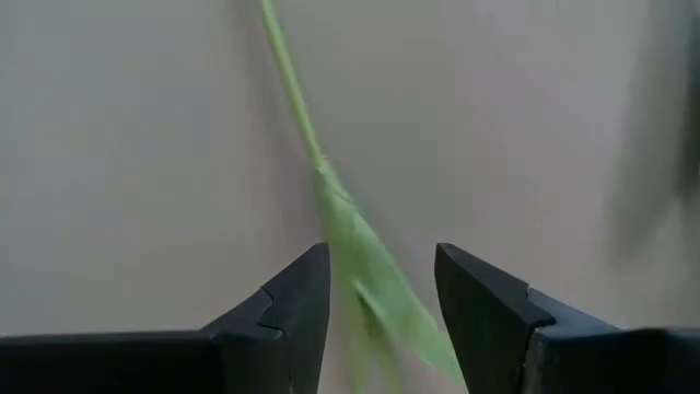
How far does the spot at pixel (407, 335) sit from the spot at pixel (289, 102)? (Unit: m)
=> 0.091 m
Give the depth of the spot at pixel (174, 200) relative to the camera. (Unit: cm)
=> 12.8 cm
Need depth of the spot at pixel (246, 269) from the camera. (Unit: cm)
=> 13.1 cm
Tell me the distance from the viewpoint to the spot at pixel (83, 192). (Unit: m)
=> 0.129 m
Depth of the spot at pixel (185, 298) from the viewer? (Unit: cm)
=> 13.4 cm
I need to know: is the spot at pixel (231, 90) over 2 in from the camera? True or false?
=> True
